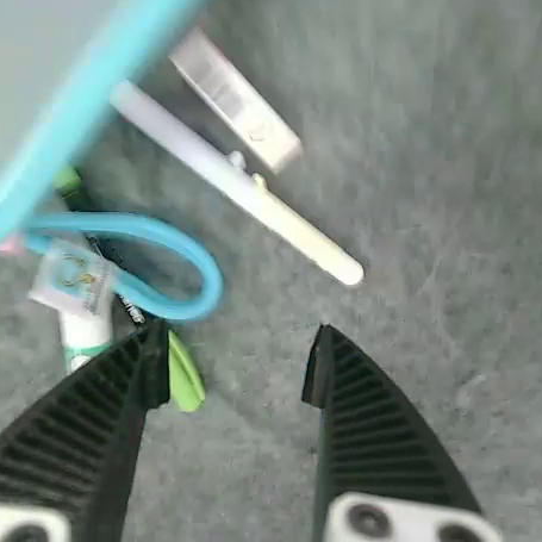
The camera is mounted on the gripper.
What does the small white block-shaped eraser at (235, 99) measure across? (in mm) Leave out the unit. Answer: 18
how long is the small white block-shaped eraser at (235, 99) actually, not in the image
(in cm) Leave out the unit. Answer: 7
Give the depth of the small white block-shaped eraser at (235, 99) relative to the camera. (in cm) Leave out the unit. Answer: 22
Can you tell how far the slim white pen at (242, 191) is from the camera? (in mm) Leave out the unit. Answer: 230
